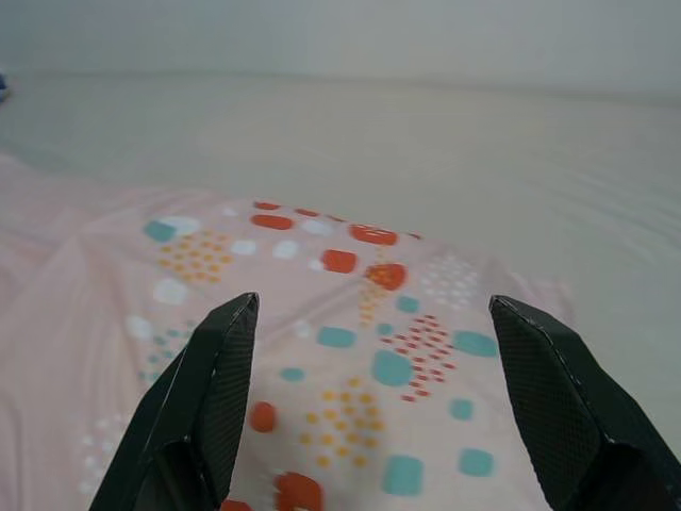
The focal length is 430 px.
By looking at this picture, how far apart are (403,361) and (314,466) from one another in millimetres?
95

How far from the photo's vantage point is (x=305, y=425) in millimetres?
283

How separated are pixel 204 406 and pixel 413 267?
31.2 cm

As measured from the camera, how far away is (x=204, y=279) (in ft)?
1.112

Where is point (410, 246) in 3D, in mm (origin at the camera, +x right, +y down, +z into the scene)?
(65, -4, 393)

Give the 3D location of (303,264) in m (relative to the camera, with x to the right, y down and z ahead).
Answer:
(-0.029, 0.012, 0.360)

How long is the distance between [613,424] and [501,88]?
0.889m

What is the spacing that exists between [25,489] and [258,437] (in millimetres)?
142

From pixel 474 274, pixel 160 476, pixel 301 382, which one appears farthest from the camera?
pixel 474 274

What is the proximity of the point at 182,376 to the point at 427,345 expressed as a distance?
27.4 centimetres

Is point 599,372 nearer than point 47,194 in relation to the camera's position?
Yes

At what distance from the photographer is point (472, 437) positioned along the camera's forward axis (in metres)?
0.293

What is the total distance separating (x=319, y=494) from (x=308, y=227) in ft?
0.695

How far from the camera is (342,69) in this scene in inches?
33.02

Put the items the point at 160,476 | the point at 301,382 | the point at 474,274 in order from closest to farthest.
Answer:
the point at 160,476, the point at 301,382, the point at 474,274

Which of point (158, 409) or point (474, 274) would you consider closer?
point (158, 409)

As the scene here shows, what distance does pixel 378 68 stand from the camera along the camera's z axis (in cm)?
83.7

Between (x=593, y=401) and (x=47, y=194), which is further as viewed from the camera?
(x=47, y=194)

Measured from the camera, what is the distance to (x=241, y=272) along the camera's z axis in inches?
13.71

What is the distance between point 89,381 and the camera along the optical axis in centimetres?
29.6

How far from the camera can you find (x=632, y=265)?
1.882 ft

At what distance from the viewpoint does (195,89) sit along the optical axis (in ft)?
2.665

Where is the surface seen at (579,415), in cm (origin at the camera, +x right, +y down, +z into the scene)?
(4.1, 2.8, 7.3)
